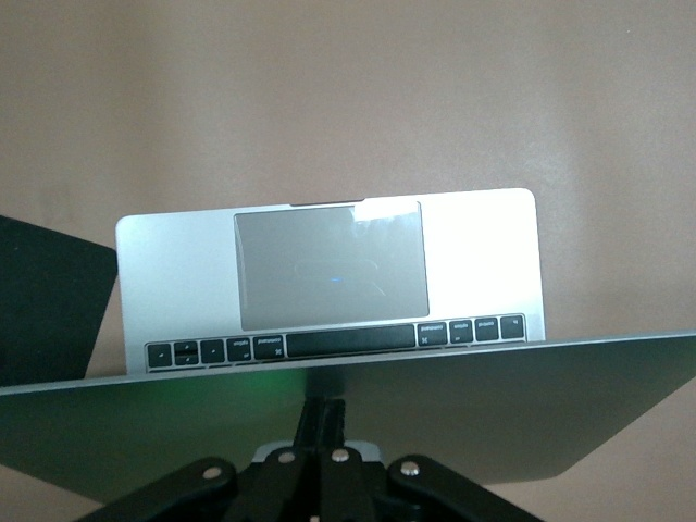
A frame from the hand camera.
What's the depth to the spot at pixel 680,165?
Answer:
0.32 meters
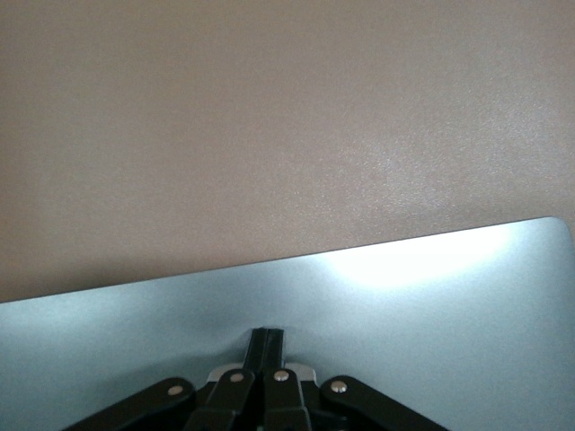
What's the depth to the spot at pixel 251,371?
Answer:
0.12 meters
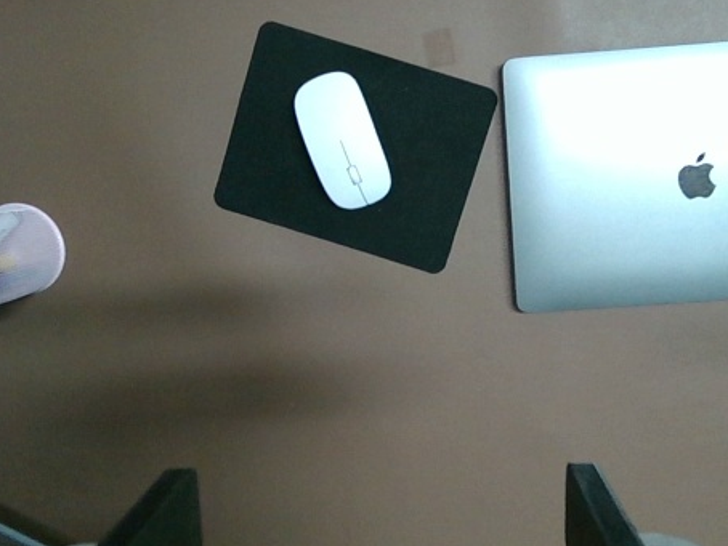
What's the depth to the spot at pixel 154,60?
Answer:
0.53 meters
